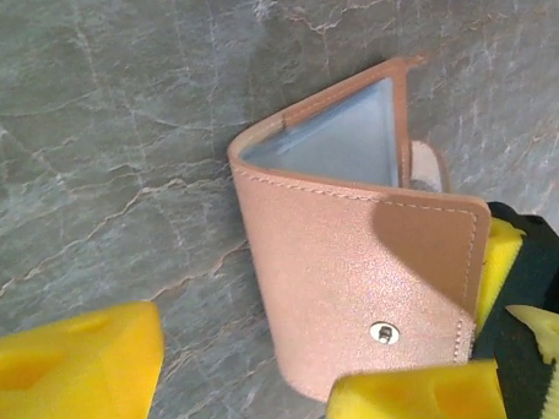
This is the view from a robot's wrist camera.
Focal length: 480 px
### What's the sideways correction so the jaws line up with the card holder @ (369, 260)?
The lateral offset of the card holder @ (369, 260) from the gripper fingertips is 12mm right.

### Tool tip moves 60mm along its heading. Still short of the card holder @ (369, 260) afterwards? Reply YES or NO.
NO

